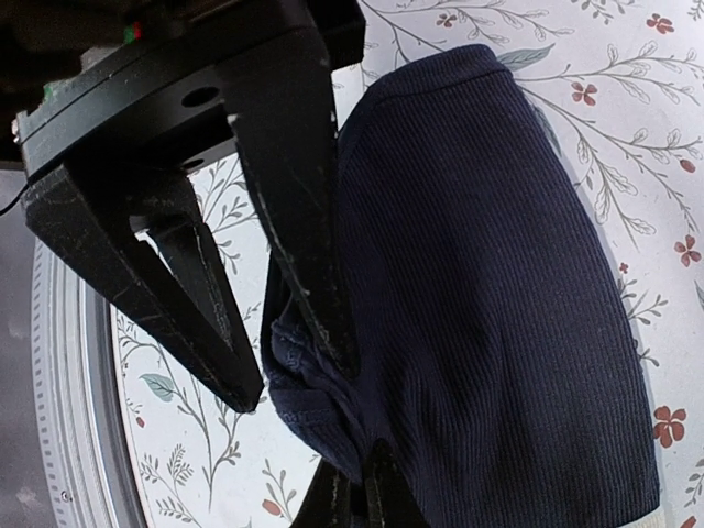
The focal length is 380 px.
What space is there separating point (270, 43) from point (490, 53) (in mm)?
140

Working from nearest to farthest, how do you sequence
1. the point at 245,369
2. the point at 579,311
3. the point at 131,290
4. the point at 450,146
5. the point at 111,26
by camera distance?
the point at 111,26, the point at 131,290, the point at 245,369, the point at 579,311, the point at 450,146

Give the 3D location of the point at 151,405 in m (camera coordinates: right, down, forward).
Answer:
(-0.121, 0.086, 0.191)

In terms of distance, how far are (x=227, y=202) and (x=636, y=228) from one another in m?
0.20

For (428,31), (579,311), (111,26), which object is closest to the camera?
(111,26)

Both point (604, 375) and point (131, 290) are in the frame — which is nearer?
point (131, 290)

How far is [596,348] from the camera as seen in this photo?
0.11 meters

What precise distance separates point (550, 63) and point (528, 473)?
0.589 ft

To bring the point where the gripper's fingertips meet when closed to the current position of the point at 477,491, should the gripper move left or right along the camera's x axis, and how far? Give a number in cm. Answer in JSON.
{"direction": "right", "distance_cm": 4.5}

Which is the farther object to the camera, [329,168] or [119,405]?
[119,405]

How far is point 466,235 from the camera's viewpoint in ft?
0.46

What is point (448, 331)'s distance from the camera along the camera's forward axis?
0.14 metres

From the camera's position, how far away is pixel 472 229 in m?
0.14

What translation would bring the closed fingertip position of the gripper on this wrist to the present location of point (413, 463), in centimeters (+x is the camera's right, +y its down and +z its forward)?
(2.0, 2.2, 2.9)

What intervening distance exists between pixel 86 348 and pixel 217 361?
0.755 ft

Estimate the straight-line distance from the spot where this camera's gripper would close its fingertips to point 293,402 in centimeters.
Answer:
2.5

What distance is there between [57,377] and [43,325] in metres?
0.06

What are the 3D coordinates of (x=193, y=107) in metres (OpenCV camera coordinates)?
(-0.032, -0.031, 0.066)

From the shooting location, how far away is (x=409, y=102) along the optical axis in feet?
0.52

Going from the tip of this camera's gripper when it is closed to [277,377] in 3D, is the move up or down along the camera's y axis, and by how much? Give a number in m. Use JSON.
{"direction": "up", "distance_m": 0.023}

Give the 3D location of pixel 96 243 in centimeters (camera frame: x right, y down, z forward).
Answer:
(-5.3, -0.4, 6.4)

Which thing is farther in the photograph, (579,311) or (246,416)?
(246,416)

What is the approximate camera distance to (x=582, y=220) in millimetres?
125

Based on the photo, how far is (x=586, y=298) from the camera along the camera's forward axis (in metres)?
0.12

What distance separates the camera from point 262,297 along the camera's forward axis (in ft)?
0.58

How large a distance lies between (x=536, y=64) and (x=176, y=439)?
0.27m

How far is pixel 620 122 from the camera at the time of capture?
128 millimetres
